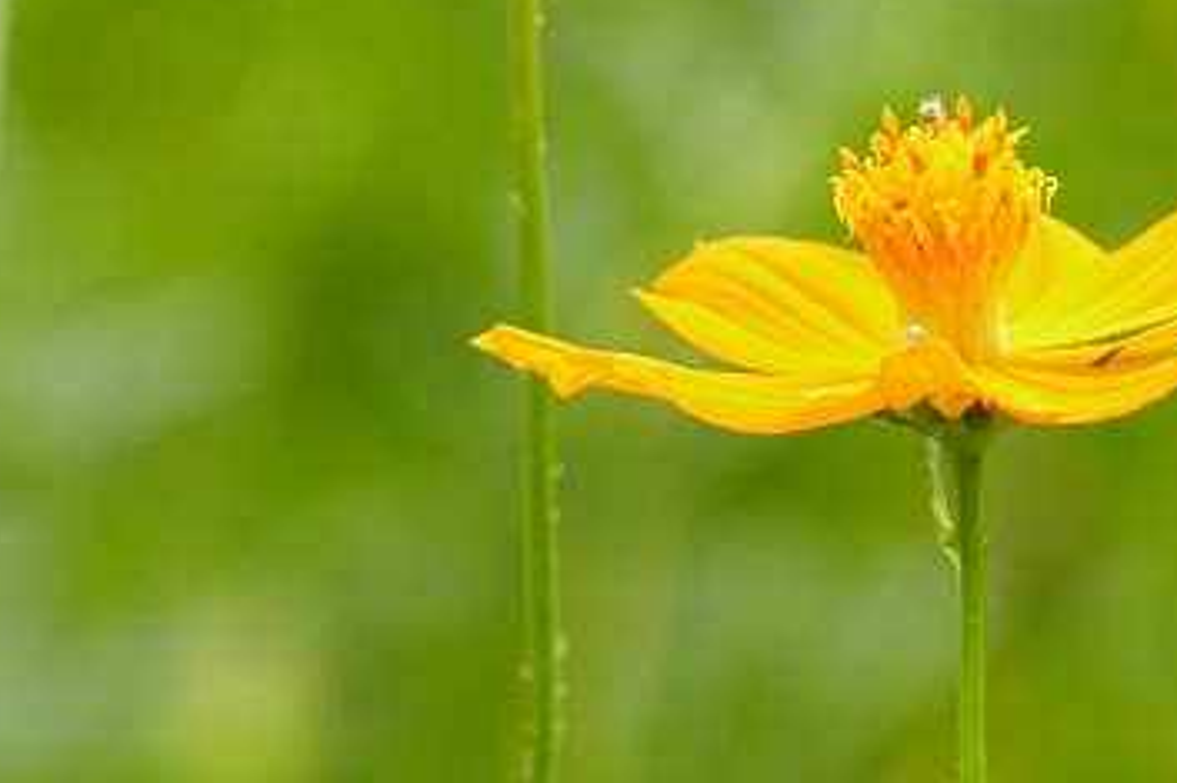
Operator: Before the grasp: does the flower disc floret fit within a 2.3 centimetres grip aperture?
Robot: Yes.
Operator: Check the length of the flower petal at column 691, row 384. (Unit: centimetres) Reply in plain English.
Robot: Around 2.1 centimetres long.
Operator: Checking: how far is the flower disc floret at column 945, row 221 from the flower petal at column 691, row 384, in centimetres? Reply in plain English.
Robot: Best guess: 4.0 centimetres.
